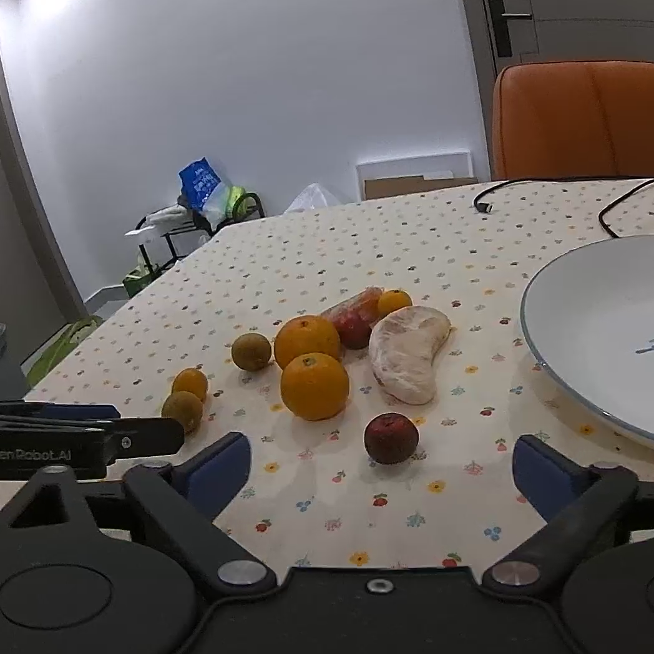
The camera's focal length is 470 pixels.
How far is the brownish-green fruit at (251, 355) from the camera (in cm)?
31.3
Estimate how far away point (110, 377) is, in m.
0.346
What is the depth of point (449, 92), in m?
1.547
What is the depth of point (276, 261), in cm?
48.5
